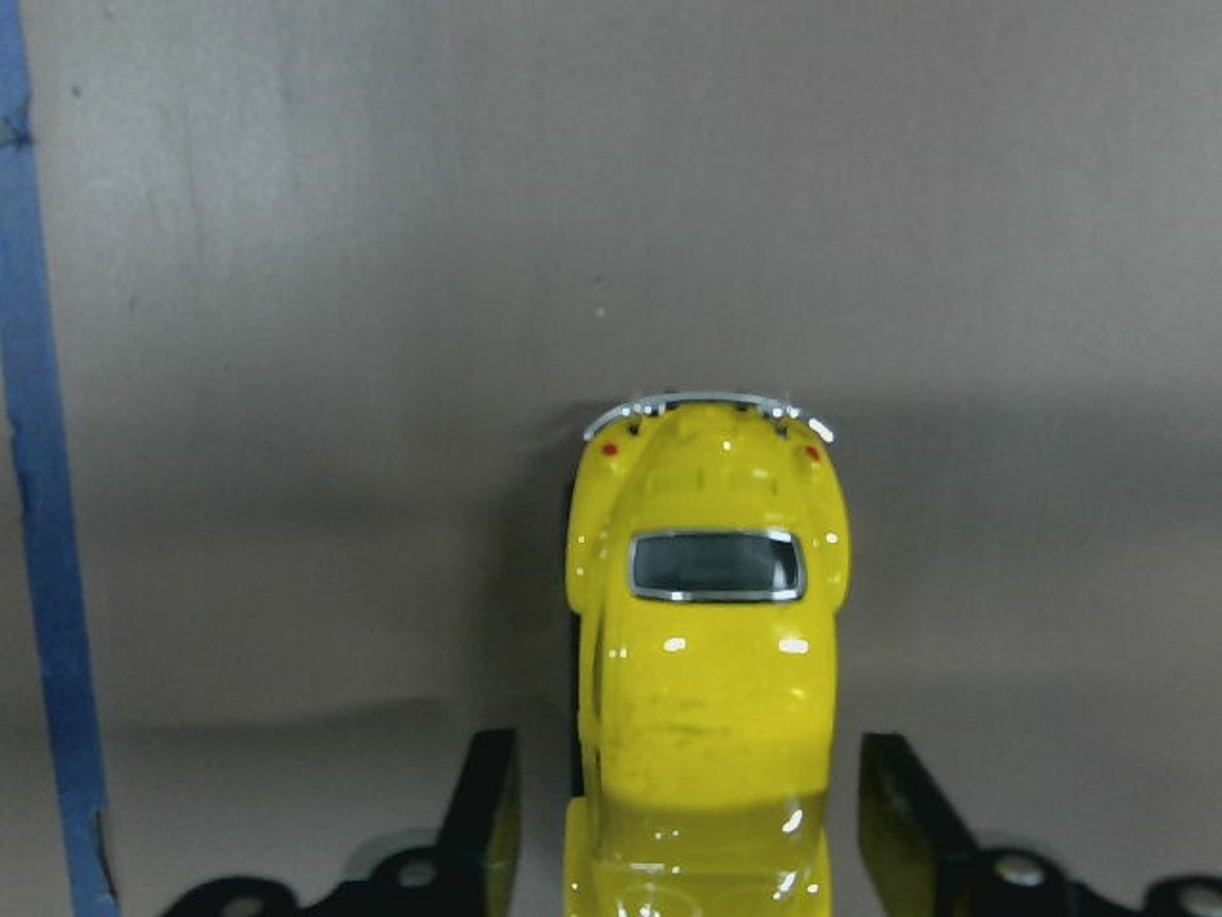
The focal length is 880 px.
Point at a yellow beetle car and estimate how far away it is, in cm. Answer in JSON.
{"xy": [707, 543], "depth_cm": 13.3}
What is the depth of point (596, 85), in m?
0.161
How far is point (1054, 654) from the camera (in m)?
0.198
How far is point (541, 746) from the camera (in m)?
0.204
